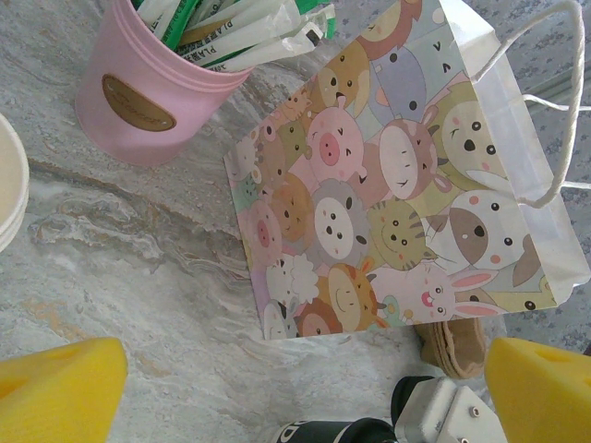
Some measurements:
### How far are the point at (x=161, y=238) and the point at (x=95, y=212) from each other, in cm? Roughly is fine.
6cm

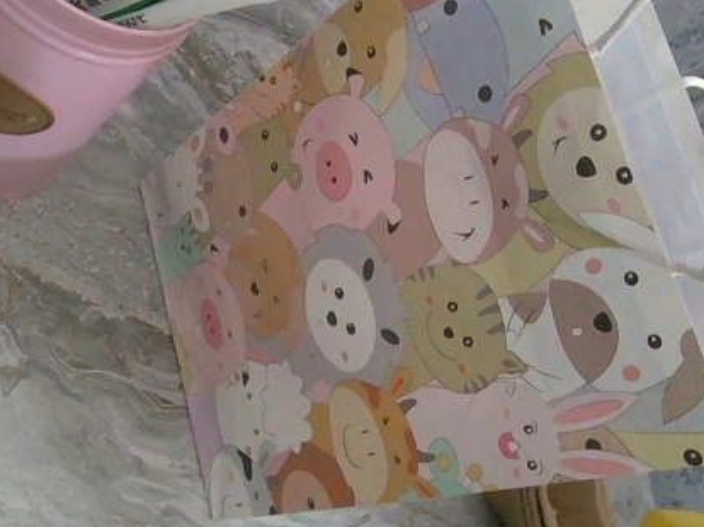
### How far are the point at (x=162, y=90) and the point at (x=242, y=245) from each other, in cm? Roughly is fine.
16cm

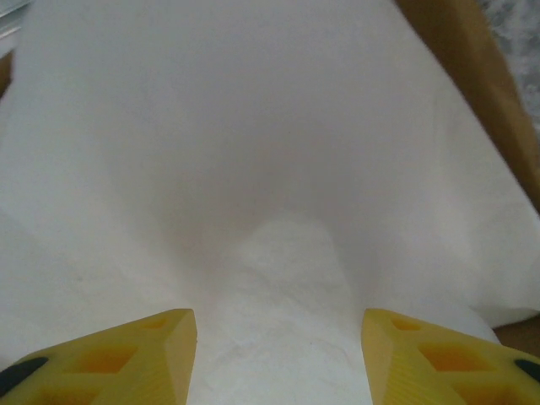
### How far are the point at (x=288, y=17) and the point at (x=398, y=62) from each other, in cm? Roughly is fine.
4cm

